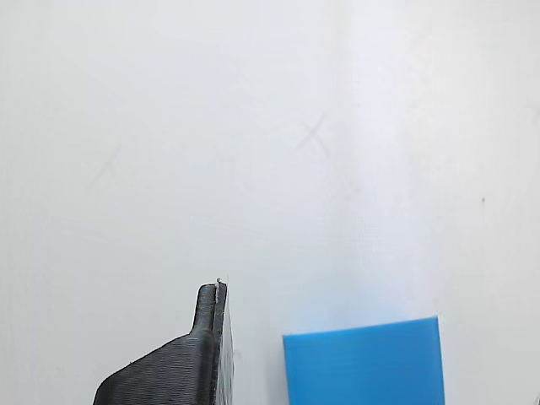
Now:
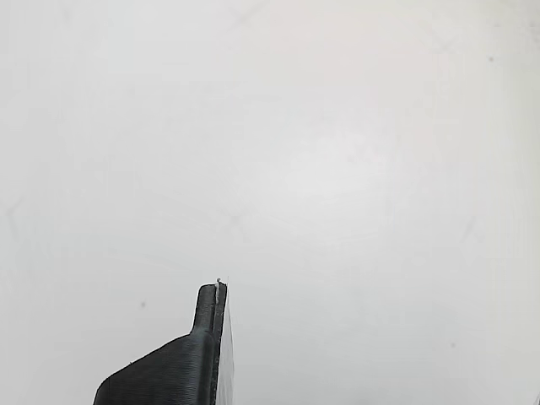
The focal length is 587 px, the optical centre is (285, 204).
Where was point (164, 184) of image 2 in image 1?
[456, 104]
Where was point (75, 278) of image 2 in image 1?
[396, 200]
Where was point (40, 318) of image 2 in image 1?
[366, 246]
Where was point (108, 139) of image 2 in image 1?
[392, 65]
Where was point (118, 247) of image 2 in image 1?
[431, 165]
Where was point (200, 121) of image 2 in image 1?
[469, 46]
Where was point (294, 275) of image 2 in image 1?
out of view
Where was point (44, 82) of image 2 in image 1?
[302, 12]
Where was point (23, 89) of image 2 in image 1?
[279, 20]
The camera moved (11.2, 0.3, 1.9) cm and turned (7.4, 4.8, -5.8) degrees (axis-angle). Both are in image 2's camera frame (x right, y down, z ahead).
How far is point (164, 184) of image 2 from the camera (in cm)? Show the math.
Match in image 1: (456, 104)
Lens distortion: too large to triangulate
Depth ≈ 24.5 cm
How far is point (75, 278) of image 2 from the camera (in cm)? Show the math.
Match in image 1: (396, 200)
Lens distortion: too large to triangulate
Depth ≈ 22.5 cm
